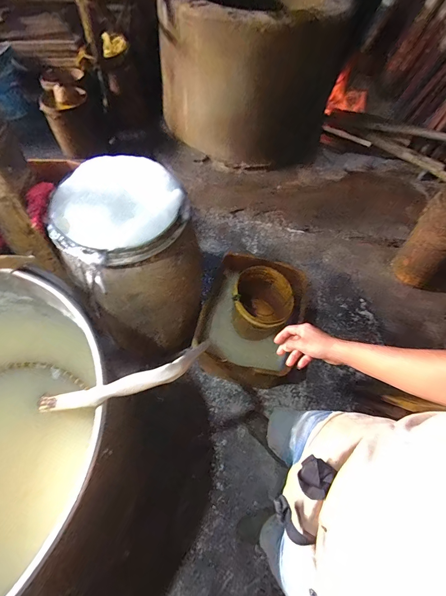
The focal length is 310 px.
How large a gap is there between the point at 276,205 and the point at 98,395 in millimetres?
1847

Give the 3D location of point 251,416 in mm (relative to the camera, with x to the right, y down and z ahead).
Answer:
(124, 521, 1373)

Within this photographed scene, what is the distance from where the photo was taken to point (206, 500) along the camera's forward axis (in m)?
1.211

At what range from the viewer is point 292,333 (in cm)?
65.9

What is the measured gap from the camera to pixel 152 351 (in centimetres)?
136.0

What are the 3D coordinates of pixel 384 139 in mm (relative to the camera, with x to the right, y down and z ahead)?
(1223, -1192, 2360)

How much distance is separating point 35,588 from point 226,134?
231.5 cm

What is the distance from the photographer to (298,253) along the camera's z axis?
1891 millimetres

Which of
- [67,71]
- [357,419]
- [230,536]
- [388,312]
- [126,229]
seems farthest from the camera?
[67,71]

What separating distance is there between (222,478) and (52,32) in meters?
2.848

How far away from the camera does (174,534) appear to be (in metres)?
1.130

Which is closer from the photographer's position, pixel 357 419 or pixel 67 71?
pixel 357 419

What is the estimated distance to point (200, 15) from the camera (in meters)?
1.600

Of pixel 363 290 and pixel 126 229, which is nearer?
pixel 126 229

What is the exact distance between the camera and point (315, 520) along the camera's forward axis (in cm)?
45.2

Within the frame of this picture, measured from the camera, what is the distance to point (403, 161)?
7.662 ft

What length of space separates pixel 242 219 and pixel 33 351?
4.659 feet

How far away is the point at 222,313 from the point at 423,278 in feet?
3.821

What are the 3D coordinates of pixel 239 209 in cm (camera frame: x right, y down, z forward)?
(10.7, -58.8, 208.1)

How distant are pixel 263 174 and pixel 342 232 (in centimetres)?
68.4

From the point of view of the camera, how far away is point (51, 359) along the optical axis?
44.35 inches

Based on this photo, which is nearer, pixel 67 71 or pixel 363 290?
pixel 363 290

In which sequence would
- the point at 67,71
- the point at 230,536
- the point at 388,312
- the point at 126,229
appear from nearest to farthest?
1. the point at 126,229
2. the point at 230,536
3. the point at 388,312
4. the point at 67,71
